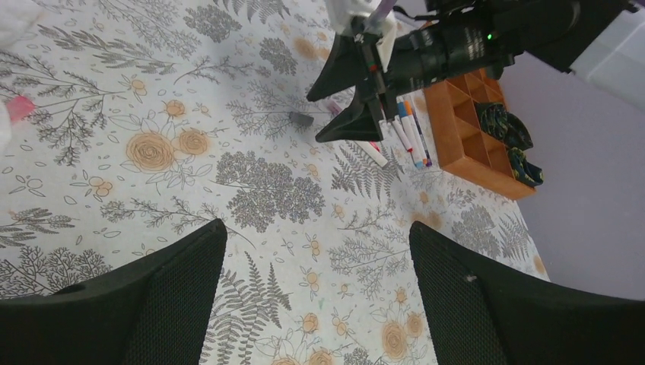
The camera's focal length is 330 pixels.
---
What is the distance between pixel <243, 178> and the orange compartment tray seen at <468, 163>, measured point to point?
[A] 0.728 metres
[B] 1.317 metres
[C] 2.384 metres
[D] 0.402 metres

[D] 0.402 metres

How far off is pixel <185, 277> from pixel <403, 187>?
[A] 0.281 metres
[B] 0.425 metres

[B] 0.425 metres

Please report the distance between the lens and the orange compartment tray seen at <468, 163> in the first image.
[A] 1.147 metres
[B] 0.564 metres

[B] 0.564 metres

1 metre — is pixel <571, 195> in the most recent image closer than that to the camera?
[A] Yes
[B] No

[A] Yes

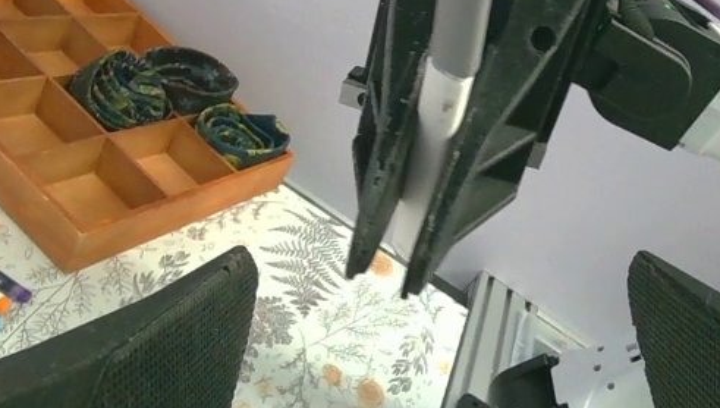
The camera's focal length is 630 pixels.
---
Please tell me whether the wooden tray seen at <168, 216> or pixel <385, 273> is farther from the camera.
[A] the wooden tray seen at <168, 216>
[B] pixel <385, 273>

[B] pixel <385, 273>

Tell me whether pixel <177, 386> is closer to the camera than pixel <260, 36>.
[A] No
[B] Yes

[B] Yes

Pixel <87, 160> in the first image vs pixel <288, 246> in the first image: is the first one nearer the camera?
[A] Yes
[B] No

[A] Yes

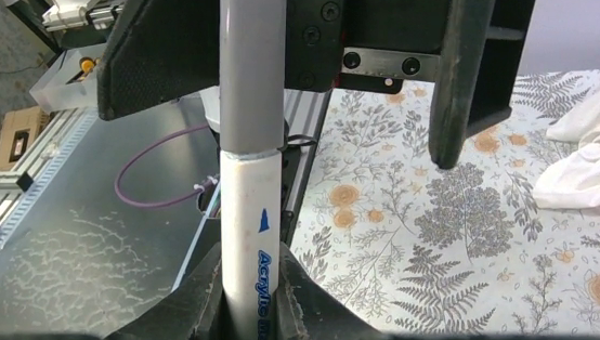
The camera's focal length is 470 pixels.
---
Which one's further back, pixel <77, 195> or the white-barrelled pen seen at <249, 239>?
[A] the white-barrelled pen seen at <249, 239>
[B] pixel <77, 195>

[B] pixel <77, 195>

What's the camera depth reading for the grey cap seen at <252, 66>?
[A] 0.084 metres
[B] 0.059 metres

[A] 0.084 metres

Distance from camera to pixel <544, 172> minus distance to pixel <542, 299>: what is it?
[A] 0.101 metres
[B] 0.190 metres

[A] 0.101 metres

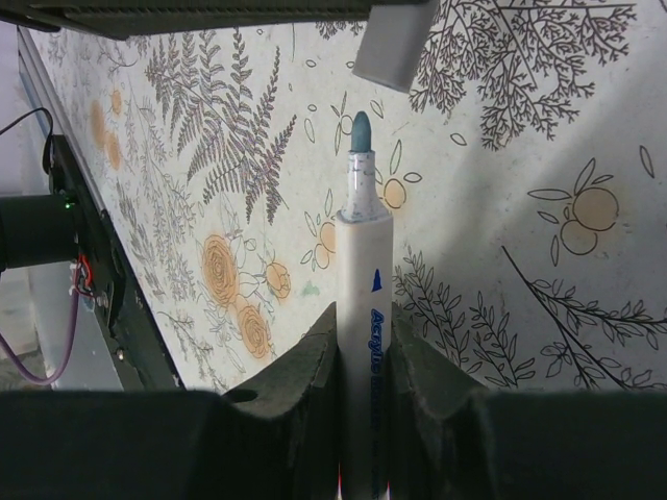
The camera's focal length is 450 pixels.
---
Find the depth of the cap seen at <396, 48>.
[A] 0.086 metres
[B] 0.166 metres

[A] 0.086 metres

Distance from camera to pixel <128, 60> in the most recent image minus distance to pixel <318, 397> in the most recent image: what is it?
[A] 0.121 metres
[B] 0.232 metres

[B] 0.232 metres

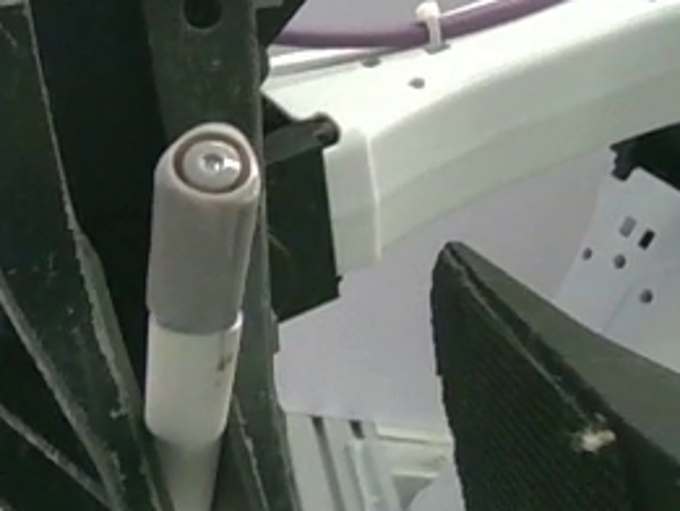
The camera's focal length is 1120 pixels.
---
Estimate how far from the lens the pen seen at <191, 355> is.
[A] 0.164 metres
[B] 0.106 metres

[A] 0.164 metres

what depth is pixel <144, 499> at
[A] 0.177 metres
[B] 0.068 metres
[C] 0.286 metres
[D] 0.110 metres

[A] 0.177 metres

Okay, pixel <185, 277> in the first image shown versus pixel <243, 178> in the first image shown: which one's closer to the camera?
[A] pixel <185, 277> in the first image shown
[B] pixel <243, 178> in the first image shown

[A] pixel <185, 277> in the first image shown

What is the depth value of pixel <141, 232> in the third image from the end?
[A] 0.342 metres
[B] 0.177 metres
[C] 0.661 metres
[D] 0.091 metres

[C] 0.661 metres

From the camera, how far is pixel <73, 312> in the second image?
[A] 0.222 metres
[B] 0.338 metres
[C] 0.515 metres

[C] 0.515 metres

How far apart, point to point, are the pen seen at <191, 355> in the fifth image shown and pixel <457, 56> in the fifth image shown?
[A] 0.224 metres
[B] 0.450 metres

[A] 0.224 metres

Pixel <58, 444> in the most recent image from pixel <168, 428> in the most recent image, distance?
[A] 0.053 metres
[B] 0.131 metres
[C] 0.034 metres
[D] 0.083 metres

[C] 0.034 metres

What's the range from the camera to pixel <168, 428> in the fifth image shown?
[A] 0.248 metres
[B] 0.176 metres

[B] 0.176 metres

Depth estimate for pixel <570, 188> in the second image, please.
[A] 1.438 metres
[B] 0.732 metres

[B] 0.732 metres

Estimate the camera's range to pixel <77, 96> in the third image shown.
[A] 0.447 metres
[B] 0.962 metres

[B] 0.962 metres

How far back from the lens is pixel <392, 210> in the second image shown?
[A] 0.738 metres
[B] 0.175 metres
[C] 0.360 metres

[B] 0.175 metres

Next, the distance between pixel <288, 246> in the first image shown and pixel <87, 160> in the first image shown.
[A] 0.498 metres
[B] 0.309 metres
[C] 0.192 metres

[C] 0.192 metres

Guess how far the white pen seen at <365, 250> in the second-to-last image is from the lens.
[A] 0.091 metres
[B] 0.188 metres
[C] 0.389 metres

[A] 0.091 metres

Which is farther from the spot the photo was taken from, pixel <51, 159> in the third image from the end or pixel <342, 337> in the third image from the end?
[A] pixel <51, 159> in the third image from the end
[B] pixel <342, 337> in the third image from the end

[A] pixel <51, 159> in the third image from the end

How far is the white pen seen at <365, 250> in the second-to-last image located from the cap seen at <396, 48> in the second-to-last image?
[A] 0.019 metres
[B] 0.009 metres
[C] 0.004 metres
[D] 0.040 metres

[D] 0.040 metres

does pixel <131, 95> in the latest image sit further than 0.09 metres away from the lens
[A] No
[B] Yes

[B] Yes

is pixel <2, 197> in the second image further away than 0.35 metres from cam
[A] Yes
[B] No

[A] Yes

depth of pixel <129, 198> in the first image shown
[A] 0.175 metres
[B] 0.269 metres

[B] 0.269 metres

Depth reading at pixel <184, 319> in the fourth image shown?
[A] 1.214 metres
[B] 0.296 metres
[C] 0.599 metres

[B] 0.296 metres

